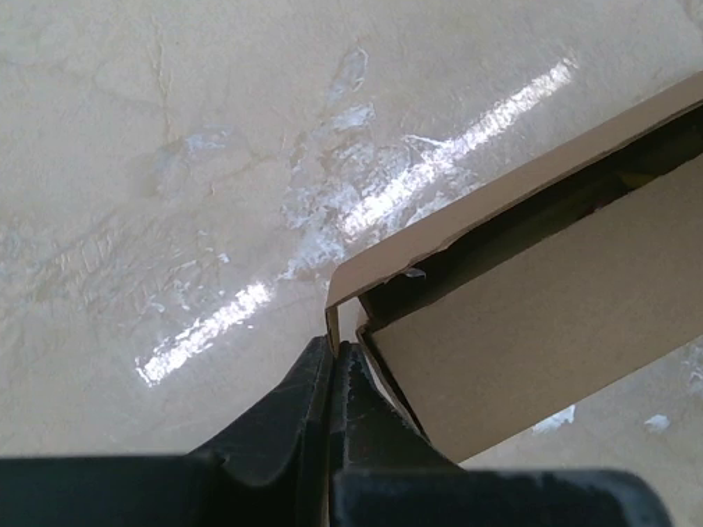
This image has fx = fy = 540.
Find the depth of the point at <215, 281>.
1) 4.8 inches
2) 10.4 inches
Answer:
2
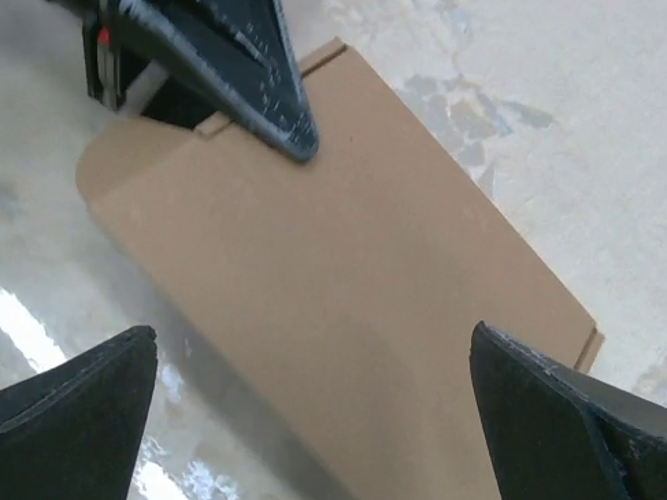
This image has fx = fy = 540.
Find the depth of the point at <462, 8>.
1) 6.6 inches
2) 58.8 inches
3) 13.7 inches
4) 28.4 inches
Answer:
3
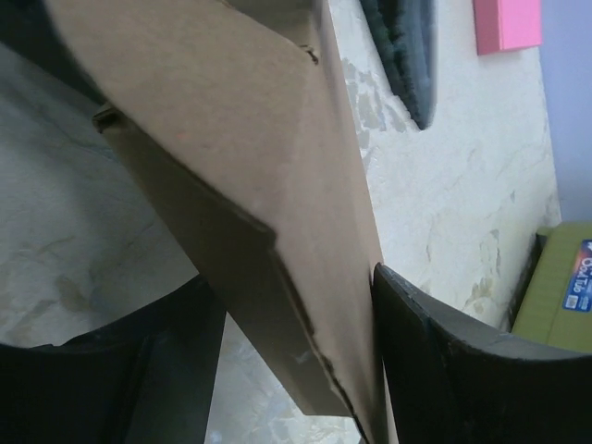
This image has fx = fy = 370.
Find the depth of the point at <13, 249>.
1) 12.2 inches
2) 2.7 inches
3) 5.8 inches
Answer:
3
